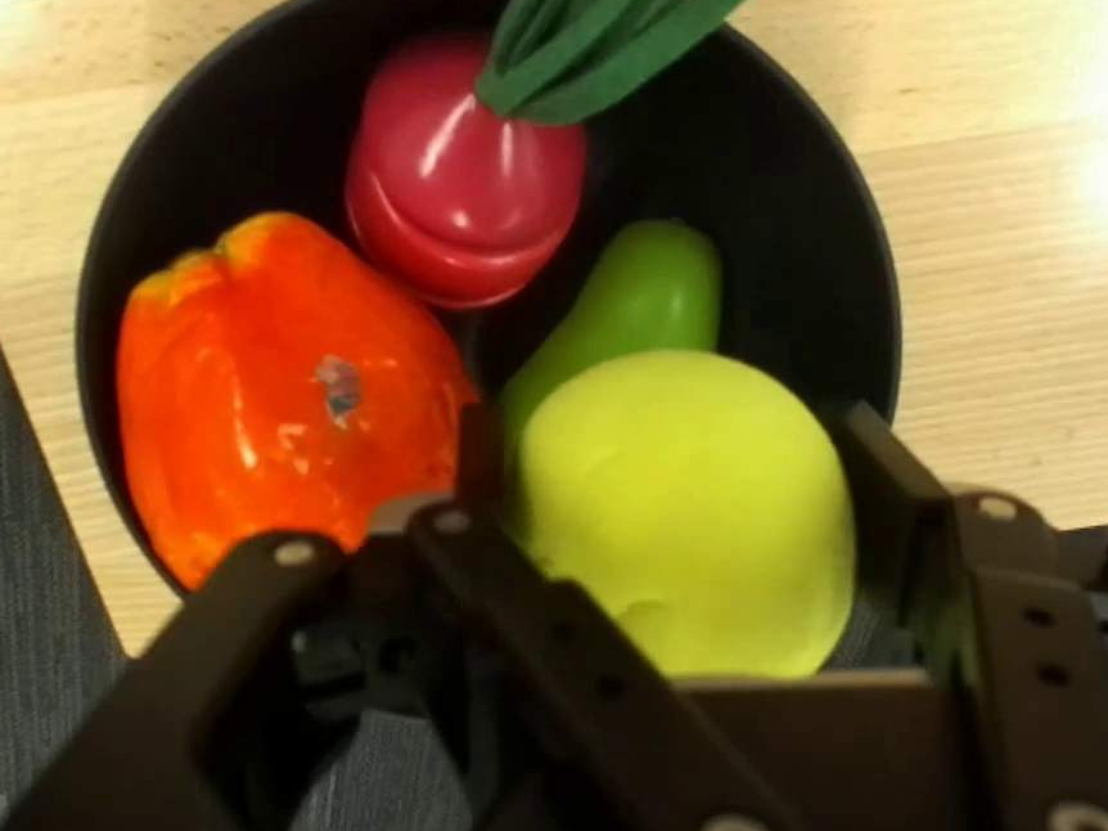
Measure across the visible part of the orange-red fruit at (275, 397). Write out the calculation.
Physical size ~ 7.0 cm
Edge pixels: (128, 483), (426, 310)
Apparent size = sqrt((426 - 128)**2 + (483 - 310)**2) = 345 px
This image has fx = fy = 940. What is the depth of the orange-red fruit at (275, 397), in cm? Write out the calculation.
Depth = focal length * physical size / apparent size = 940 * 7.0 / 345 = 19.1 cm
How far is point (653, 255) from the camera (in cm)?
23.3
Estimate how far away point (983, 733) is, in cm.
8.1
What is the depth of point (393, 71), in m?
0.201
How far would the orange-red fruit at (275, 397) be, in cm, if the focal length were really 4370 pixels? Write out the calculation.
Depth = focal length * physical size / apparent size = 4370 * 7.0 / 345 = 88.7 cm
